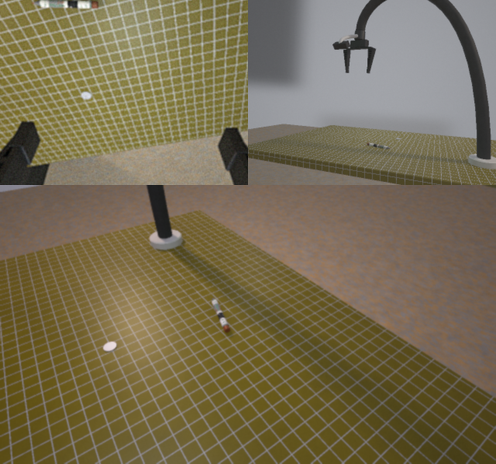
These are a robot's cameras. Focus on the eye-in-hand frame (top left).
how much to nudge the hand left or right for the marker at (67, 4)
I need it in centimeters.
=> left 10.9 cm
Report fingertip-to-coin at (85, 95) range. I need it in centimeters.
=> 39.2 cm
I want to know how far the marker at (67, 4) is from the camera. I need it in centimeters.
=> 36.3 cm
